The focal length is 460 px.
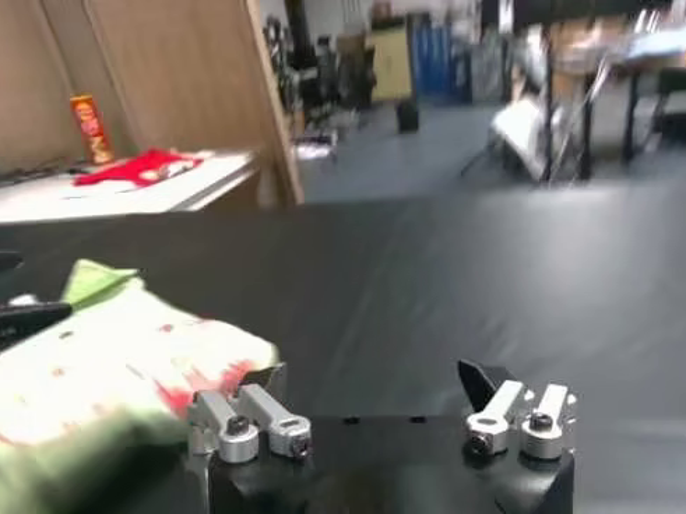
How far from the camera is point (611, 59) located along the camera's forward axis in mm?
1804

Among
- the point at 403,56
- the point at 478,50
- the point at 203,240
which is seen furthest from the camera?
the point at 403,56

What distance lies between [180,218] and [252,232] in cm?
18.8

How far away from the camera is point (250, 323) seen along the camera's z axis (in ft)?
1.394

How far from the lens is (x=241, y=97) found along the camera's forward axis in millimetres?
1548

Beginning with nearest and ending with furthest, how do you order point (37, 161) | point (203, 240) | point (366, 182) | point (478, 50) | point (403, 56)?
point (203, 240) < point (37, 161) < point (366, 182) < point (478, 50) < point (403, 56)

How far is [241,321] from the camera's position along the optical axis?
0.431 meters

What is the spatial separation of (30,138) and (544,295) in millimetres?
2040

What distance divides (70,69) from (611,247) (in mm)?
2050

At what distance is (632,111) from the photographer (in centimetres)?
293.4

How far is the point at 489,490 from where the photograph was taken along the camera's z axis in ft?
0.429

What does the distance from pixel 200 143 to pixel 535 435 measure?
163.8 centimetres

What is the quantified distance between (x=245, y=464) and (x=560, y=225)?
45.0cm

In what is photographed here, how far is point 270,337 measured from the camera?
399mm

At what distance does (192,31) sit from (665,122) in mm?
3417

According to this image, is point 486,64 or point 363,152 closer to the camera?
point 363,152

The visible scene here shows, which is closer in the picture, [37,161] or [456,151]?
[37,161]

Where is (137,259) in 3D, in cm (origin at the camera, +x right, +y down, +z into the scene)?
(-27.9, 0.3, 62.8)

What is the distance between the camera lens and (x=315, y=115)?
6.275m

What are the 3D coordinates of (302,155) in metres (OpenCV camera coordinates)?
(-0.420, -1.052, 4.814)

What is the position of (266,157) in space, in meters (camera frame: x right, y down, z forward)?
(-0.217, -0.282, 1.310)

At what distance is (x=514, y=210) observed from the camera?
0.549 meters

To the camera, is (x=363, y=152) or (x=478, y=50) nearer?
(x=363, y=152)
